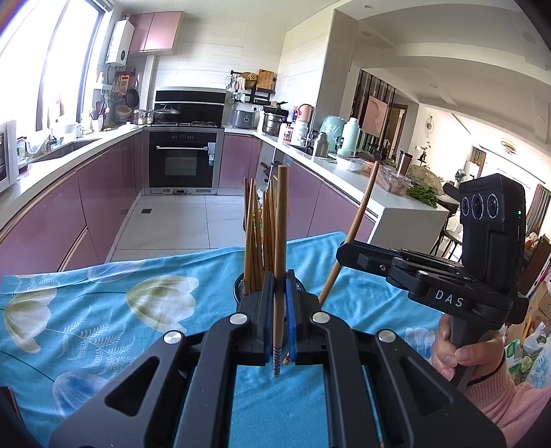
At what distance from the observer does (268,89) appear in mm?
2342

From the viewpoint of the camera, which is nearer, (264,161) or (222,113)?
(264,161)

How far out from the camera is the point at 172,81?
1.937 metres

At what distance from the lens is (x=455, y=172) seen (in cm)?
315.1

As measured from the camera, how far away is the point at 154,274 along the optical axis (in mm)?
325

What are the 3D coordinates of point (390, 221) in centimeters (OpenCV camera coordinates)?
(41.0, -0.8, 68.6)

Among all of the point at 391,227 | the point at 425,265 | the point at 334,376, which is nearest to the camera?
the point at 334,376

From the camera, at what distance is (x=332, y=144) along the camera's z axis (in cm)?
154.3

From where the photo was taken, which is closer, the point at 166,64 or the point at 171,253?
the point at 171,253

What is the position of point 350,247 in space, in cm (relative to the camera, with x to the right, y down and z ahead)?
(5.8, 1.9, 15.8)

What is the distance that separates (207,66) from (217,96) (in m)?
0.446

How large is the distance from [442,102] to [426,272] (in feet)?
15.065

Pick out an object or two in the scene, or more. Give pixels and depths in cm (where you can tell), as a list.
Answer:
- built-in oven [183, 160]: 205.2 cm
- range hood [190, 97]: 204.8 cm
- mesh holder [241, 288]
- blue-clothed desk [102, 311]

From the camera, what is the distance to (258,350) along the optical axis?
2.54 inches

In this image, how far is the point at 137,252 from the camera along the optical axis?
131.3 centimetres

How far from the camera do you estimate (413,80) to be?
237.3cm

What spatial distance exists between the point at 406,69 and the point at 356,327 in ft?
11.570

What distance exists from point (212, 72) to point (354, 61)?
2.121m
